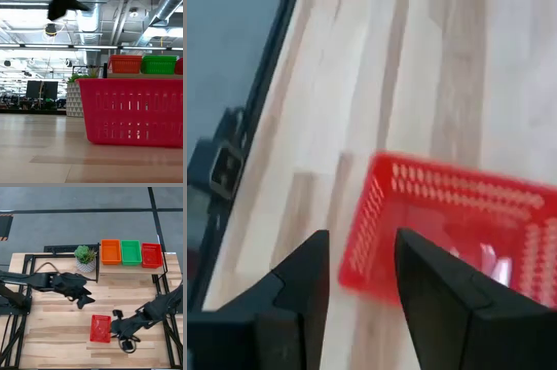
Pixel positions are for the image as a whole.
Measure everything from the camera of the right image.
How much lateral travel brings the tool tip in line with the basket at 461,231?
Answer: Right 0.108 m.
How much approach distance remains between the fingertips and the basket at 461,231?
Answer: 0.165 m.
